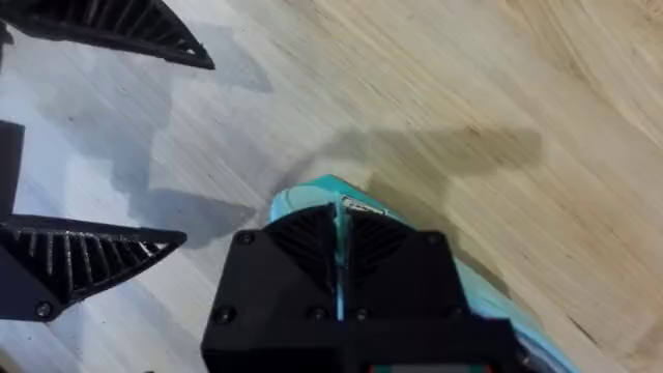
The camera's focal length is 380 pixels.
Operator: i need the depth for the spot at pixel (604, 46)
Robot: 283 mm.
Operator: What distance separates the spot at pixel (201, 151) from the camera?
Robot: 316 mm.
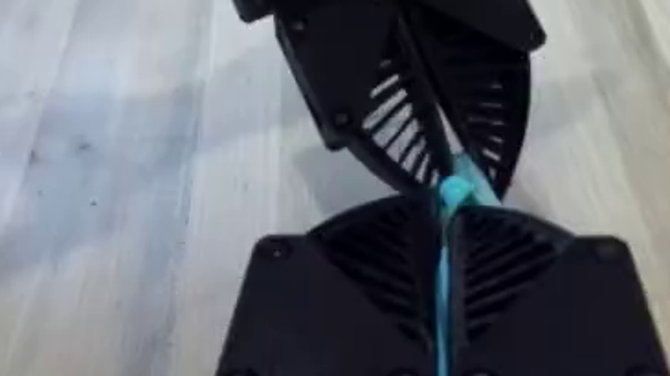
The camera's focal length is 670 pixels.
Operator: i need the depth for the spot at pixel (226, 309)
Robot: 326 mm.
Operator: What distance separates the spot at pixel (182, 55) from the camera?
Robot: 427 mm.
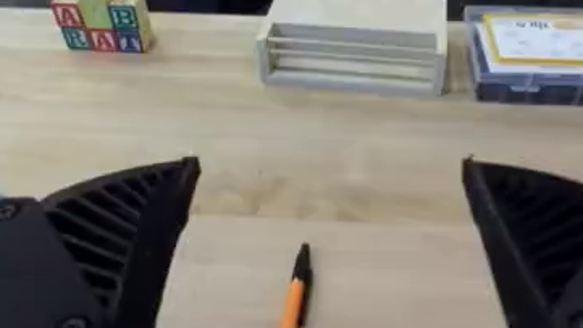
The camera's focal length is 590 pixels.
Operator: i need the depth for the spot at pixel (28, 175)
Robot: 520 mm.
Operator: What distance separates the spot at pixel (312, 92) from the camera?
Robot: 587 mm.
